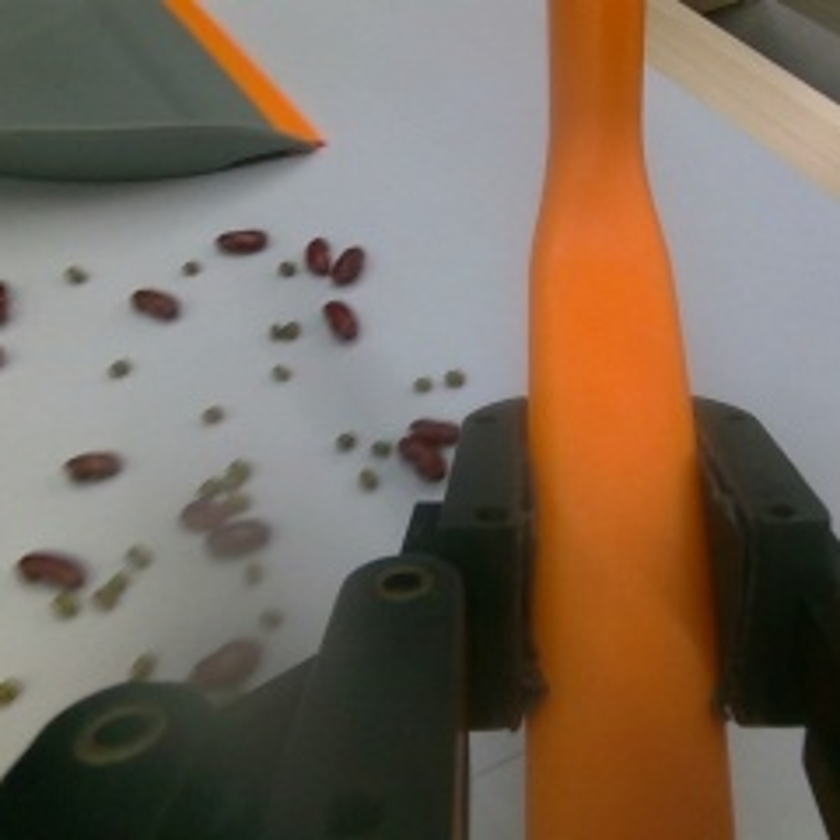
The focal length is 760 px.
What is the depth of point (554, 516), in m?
0.09
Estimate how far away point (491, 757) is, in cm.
16.6
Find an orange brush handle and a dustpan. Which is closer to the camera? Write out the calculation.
Orange brush handle: pixel (628, 764), depth: about 7.5 cm
Dustpan: pixel (40, 89), depth: about 28.7 cm
Compare the depths: 7.5 < 28.7
Answer: orange brush handle
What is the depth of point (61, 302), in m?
0.23
